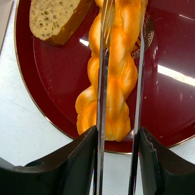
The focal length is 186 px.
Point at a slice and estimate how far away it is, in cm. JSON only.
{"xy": [57, 14], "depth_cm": 23.2}
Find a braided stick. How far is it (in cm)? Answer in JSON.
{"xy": [118, 65], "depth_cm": 21.2}
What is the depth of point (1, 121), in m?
0.295
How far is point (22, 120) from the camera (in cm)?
28.5
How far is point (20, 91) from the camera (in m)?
0.283
